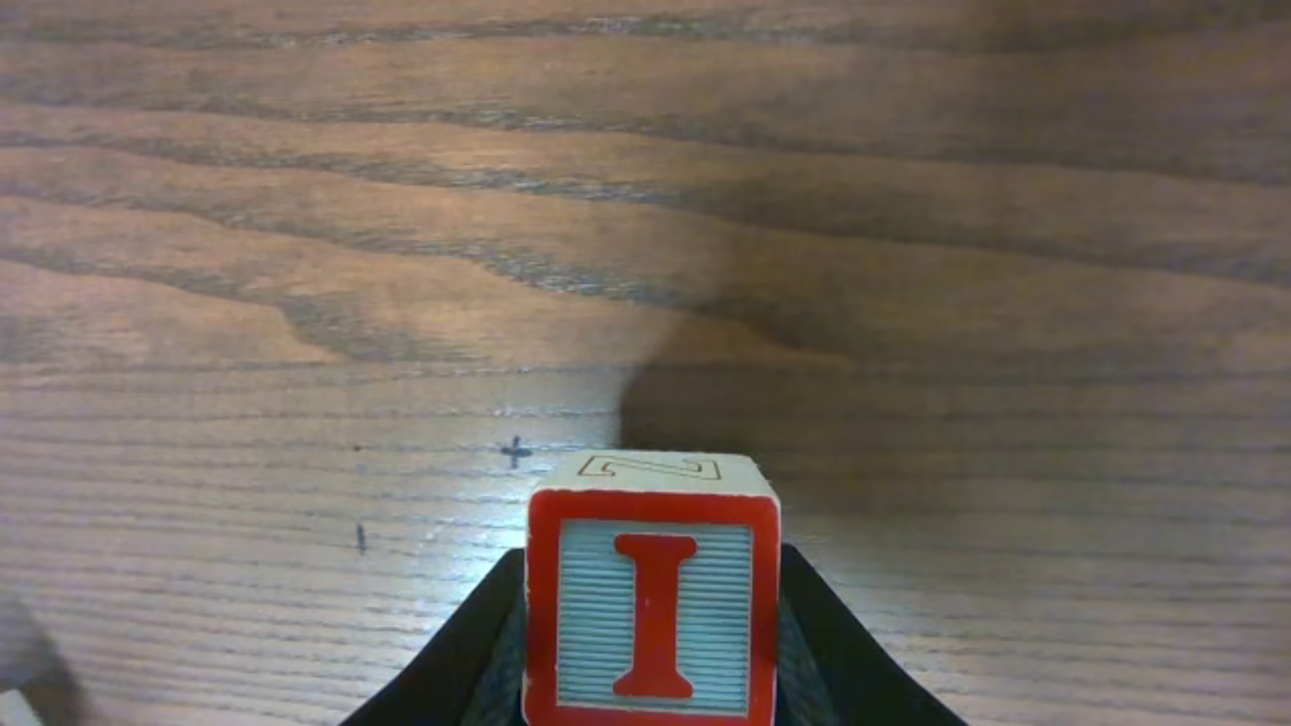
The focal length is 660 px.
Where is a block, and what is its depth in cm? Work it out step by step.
Pixel: (652, 553)
Edges: (528, 586), (778, 593)
Size in pixels = √((778 - 528)² + (593 - 586)²) = 250 px
Physical size ≈ 2.9 cm
Depth = focal length × physical size / size in pixels = 660 × 2.9 / 250 = 7.7 cm
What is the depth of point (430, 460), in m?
0.129
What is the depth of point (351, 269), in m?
0.129
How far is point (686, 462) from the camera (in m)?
0.096
